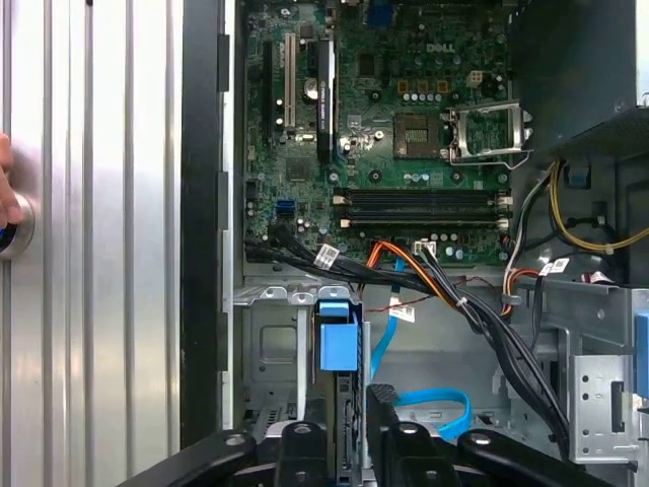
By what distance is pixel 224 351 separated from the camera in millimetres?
217

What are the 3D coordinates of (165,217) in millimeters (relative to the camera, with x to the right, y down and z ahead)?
(-152, -30, 390)

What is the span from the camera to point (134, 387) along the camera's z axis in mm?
386

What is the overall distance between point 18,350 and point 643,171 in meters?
0.602

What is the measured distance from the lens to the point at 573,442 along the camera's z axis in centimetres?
22.5

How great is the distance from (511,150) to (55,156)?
42.7 centimetres

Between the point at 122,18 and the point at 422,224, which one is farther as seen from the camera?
the point at 122,18

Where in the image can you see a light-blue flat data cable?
(461, 411)

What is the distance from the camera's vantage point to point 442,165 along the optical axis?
0.372 meters

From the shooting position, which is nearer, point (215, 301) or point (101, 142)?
point (215, 301)

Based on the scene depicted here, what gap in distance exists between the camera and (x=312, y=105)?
368 millimetres

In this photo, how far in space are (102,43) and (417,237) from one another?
14.14 inches

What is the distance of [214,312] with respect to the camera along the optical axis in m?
0.212

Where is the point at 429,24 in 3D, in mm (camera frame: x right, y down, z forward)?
(101, -210, 374)

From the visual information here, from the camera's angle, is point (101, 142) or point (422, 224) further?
point (101, 142)

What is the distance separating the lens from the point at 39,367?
15.15 inches

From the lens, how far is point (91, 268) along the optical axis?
0.387 m

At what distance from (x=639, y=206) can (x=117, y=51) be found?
51.1 centimetres
